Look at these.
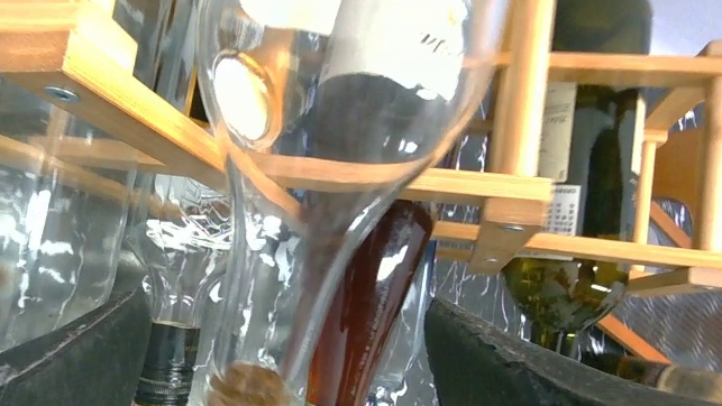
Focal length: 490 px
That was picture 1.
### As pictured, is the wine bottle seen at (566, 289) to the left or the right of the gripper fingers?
right

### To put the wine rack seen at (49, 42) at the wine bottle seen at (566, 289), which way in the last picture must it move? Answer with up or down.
down

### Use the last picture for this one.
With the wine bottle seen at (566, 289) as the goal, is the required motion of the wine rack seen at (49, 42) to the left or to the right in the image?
right

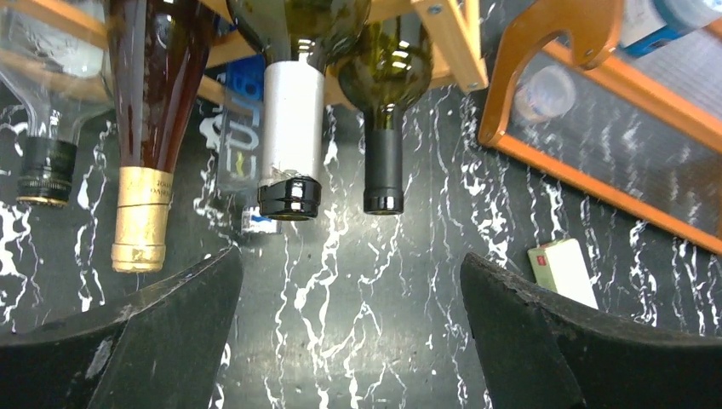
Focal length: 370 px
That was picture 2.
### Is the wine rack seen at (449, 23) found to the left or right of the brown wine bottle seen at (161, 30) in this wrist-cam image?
right

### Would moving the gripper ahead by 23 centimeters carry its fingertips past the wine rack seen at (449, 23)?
yes

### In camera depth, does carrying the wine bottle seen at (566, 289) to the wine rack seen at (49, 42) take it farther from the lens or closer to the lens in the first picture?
closer

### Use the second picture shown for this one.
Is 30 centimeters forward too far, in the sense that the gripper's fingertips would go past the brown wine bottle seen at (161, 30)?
yes

